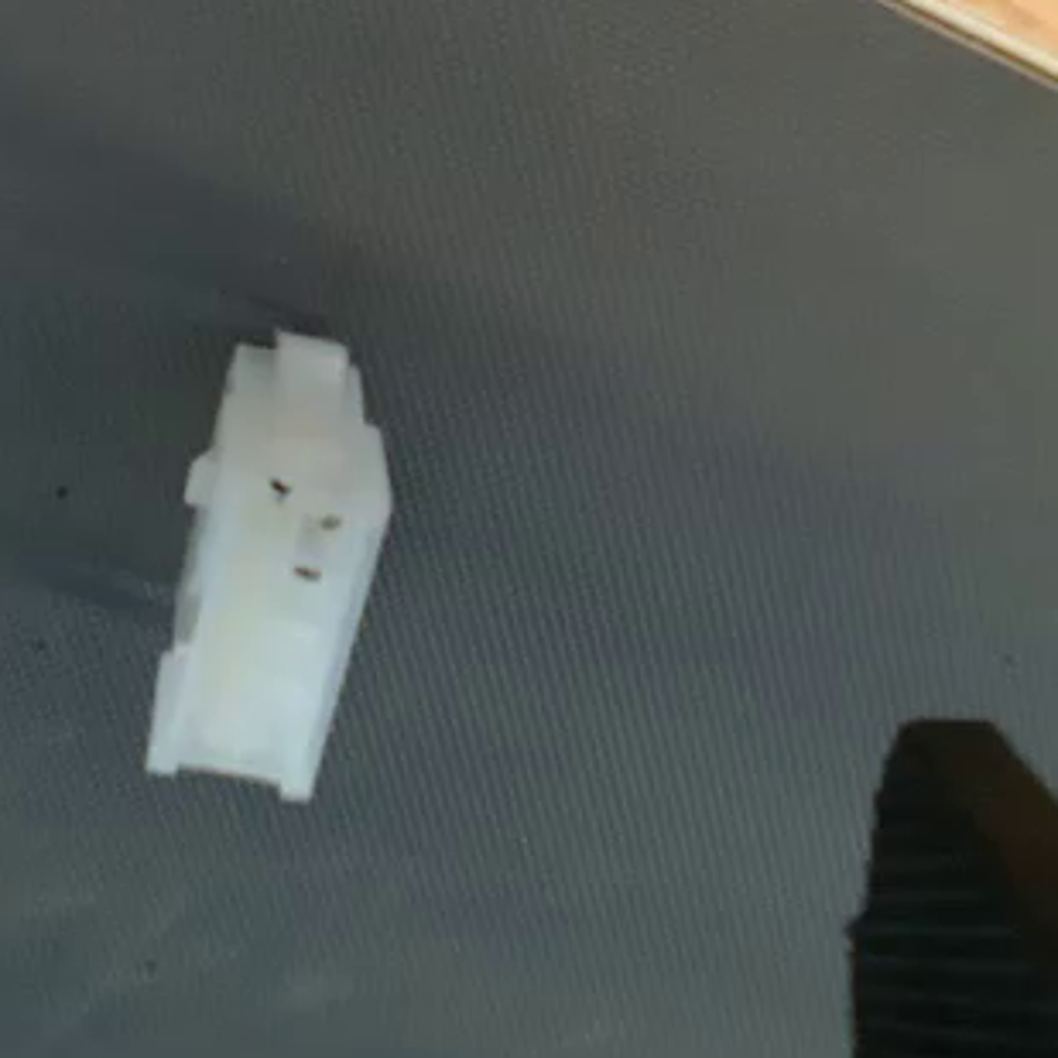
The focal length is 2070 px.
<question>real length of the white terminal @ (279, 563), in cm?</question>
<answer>3 centimeters, roughly.</answer>
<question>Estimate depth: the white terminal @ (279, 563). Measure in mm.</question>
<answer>It's roughly 140 millimeters from the lens.</answer>
